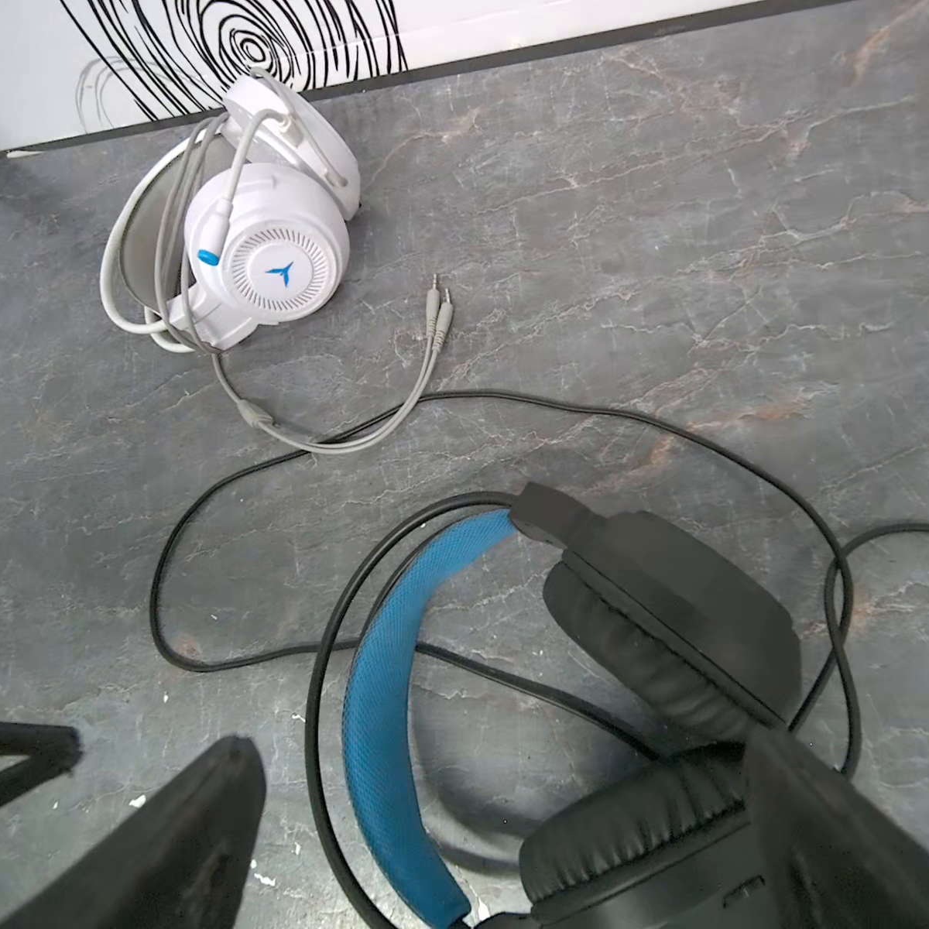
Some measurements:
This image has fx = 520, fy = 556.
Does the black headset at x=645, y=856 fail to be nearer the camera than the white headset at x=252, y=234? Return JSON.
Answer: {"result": "no"}
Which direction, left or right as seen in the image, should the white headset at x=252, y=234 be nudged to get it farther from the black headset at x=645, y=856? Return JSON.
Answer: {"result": "left"}
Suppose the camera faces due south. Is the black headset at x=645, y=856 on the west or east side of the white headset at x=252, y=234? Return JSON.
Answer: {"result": "west"}
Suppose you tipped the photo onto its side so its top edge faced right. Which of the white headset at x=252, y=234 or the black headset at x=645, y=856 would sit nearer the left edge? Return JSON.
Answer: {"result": "the black headset"}
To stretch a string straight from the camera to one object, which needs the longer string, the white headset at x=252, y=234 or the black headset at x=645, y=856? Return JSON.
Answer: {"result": "the white headset"}
